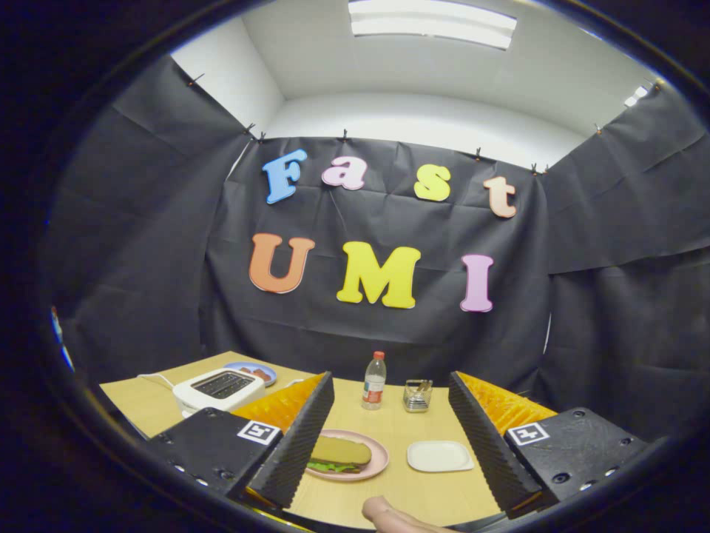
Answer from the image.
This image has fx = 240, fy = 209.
The camera depth at the wooden table at (395, 422) is 542 mm.
Between the blue plate at (270, 372) and the red cap at (379, 355), the one that lies farther from the camera is the blue plate.
When pixel (291, 167) and pixel (430, 364) are compared by distance to the camera, the closer is pixel (430, 364).
Straight-line distance, pixel (484, 302) to the wooden table at (395, 422): 734 mm.
Seen from the camera, pixel (280, 168) lies at a depth of 1233 mm.
